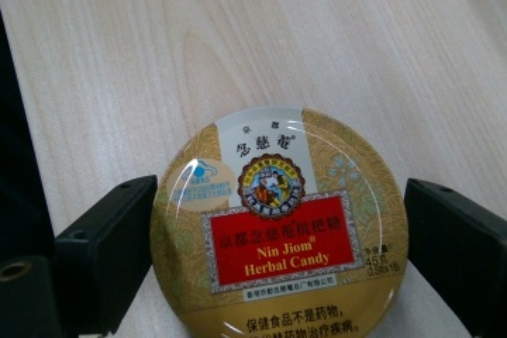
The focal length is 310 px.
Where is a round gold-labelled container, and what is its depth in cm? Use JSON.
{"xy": [279, 234], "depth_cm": 8.3}
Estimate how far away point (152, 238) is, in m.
0.074
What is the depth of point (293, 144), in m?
0.088
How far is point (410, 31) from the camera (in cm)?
11.9
